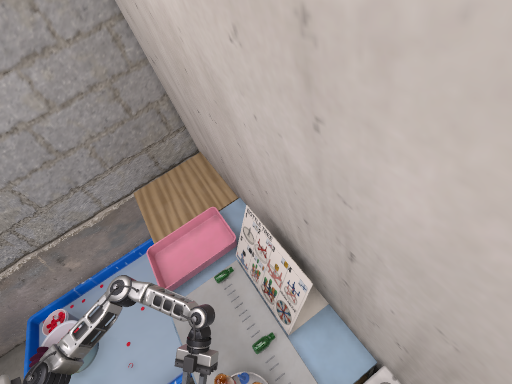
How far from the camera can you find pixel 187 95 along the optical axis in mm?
1150

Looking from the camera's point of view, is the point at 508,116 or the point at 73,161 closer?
the point at 508,116

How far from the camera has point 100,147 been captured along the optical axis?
171.7 cm

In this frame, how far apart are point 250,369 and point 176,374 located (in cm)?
92.2

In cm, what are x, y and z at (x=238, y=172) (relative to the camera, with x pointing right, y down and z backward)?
(-7.2, -8.1, -116.1)

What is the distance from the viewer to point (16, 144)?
58.48 inches

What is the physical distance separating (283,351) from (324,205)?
0.718 m

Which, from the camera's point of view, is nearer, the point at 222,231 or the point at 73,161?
the point at 222,231

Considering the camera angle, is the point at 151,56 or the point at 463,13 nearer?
the point at 463,13

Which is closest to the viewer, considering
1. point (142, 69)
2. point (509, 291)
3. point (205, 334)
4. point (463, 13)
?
point (463, 13)

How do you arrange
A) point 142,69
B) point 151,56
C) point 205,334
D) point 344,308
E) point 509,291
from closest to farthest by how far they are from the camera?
point 509,291
point 205,334
point 344,308
point 151,56
point 142,69

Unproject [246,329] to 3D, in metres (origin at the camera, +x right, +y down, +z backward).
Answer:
(-0.037, 0.533, -1.086)

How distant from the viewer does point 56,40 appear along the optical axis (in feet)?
4.384

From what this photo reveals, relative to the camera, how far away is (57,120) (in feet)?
4.989

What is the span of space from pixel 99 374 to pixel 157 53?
1.932 metres

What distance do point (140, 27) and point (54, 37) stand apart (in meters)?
0.491

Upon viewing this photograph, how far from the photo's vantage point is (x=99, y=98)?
1.564m

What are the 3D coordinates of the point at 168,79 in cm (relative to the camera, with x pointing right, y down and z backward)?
(-42.1, -54.1, -134.9)

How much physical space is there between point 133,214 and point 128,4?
1395mm

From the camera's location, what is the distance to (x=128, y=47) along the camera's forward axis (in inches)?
59.18

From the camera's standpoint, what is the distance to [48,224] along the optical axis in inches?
71.64

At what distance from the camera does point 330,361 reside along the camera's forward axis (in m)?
0.958

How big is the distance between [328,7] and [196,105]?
0.920 meters
